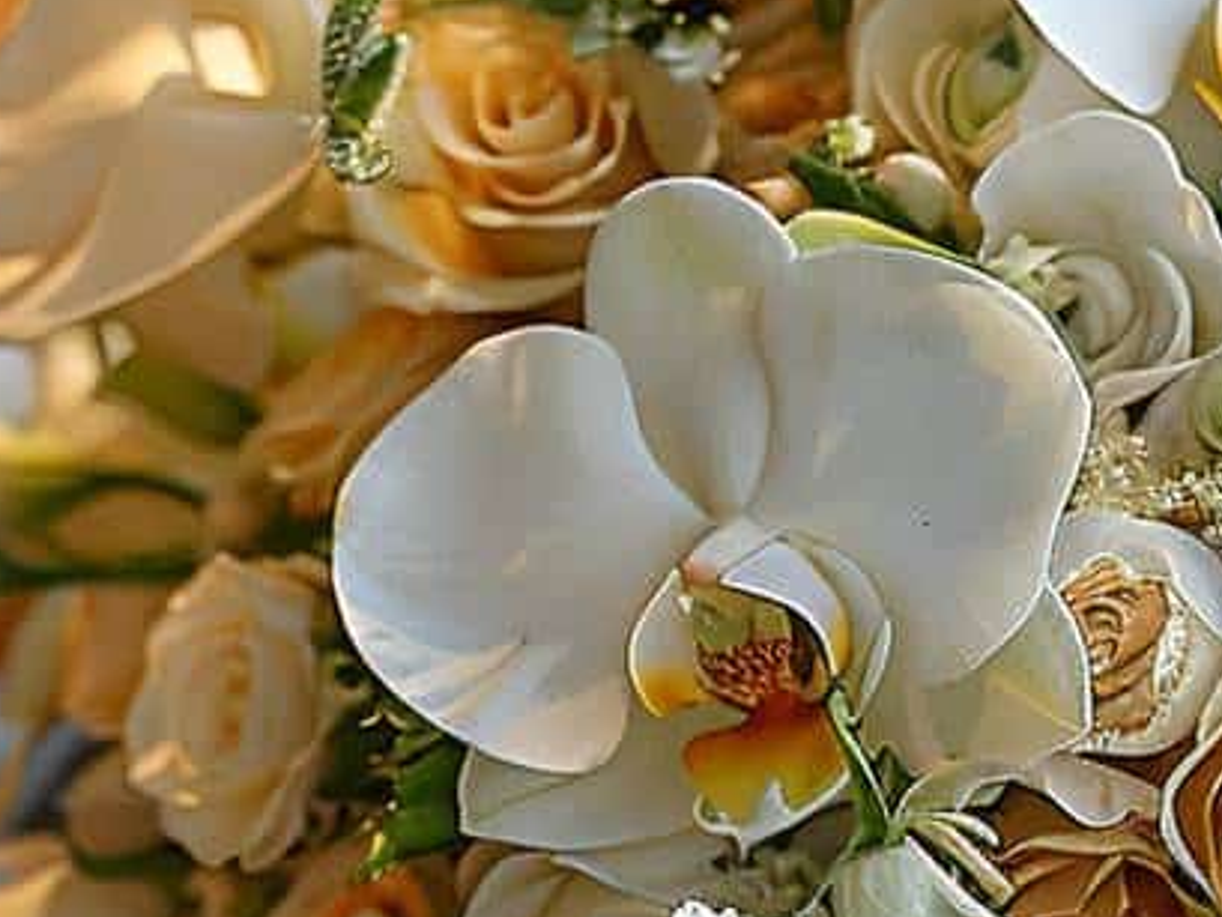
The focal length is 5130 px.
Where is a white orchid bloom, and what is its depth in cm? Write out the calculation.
Pixel: (727, 533)
Endpoints: (360, 649), (1086, 410)
Size in the image = √((1086 − 360)² + (649 − 410)²) = 764 px
Real size ≈ 9.6 cm
Depth = focal length × real size ÷ size in the image = 5130 × 9.6 ÷ 764 = 64.5 cm
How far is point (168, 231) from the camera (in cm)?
73.3
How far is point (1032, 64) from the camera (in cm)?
68.8
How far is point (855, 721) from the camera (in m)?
0.642
